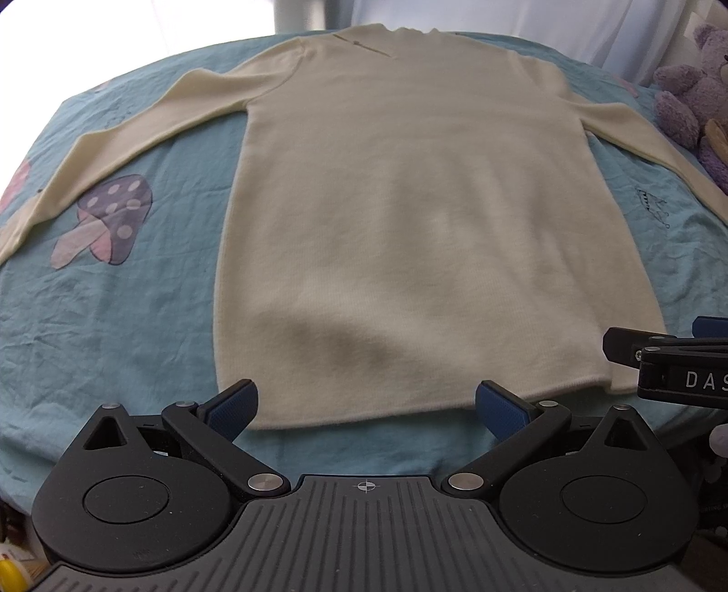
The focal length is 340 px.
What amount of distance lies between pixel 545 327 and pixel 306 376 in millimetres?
151

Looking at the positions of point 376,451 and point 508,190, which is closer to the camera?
point 376,451

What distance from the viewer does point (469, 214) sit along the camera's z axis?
0.819ft

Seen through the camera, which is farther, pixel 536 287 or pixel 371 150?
pixel 371 150

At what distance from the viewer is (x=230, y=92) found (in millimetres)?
326

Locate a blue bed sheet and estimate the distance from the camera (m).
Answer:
(113, 309), 0.214 m

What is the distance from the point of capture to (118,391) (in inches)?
7.39

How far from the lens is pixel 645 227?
0.882 ft

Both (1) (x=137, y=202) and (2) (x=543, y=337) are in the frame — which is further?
(1) (x=137, y=202)

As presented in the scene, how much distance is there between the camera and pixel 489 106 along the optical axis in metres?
0.325

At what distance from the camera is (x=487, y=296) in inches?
8.43

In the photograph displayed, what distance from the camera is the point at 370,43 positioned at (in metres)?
0.391

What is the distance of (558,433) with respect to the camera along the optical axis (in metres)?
0.077

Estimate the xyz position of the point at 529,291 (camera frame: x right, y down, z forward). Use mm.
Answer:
(111, -8, 214)

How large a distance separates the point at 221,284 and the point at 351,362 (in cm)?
10.0

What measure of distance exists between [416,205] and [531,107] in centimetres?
24.4

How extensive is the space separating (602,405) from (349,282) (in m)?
0.195

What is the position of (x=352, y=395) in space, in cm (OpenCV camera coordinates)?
(-0.7, 5.2, 18.8)
